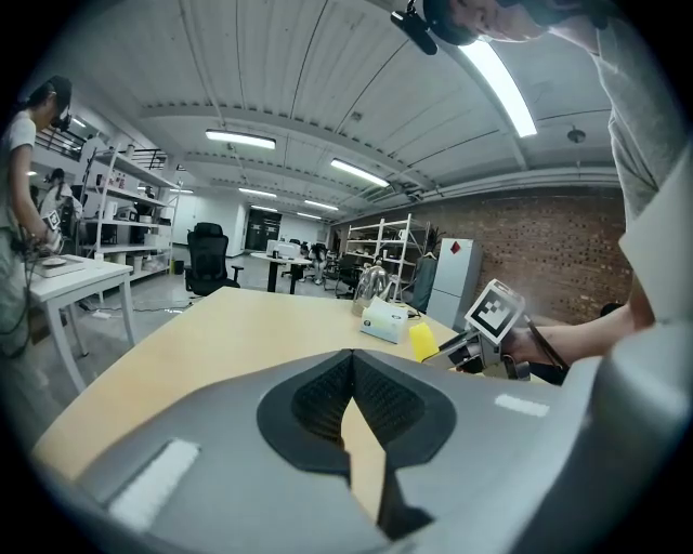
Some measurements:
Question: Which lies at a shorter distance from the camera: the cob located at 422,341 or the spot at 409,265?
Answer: The cob located at 422,341.

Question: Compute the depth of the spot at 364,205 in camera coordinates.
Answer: I'd estimate 5.02 metres.

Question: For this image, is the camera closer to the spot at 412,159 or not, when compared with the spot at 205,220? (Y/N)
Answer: Y.

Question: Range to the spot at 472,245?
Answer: Close to 1.95 metres.

